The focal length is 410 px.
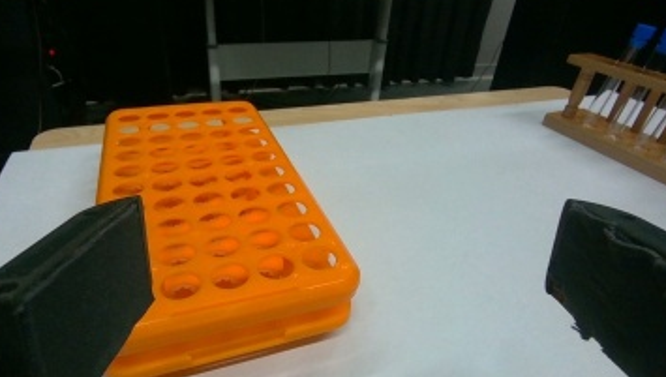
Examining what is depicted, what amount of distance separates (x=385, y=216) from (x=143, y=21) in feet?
4.975

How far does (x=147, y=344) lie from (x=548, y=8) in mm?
1592

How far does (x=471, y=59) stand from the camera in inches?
107.55

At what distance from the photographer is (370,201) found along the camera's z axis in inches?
13.50

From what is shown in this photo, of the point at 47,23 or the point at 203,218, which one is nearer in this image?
the point at 203,218

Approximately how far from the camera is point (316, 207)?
0.247 m

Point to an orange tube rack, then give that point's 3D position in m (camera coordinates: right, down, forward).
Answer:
(212, 226), at (-0.068, 0.021, 0.227)

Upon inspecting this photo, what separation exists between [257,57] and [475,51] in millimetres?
1603

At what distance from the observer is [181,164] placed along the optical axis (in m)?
0.274

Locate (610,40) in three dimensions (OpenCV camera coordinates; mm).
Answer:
(822, -440, 1261)

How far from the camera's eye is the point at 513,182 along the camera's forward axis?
0.390 metres

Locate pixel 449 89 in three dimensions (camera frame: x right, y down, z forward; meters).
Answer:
(0.724, -0.622, 2.611)

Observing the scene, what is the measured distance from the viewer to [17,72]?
1.163m

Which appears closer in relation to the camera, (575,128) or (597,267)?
(597,267)

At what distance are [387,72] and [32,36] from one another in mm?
1823

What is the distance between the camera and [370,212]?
329 millimetres

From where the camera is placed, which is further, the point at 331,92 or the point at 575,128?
the point at 331,92

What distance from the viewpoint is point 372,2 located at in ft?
7.122
